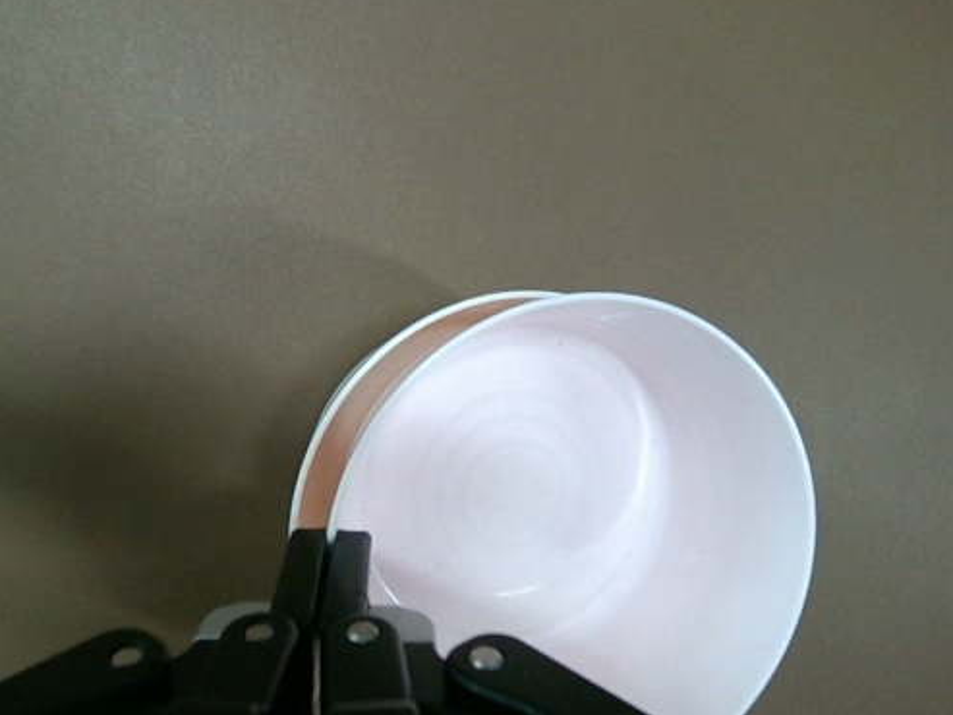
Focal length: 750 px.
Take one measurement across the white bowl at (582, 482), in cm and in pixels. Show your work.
Physical size ≈ 10.6 cm
Edge pixels: (370, 413), (811, 568)
Size in the image = sqrt((811 - 370)^2 + (568 - 413)^2) = 467 px
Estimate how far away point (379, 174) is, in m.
0.220
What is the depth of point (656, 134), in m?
0.242
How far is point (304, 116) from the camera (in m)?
0.213
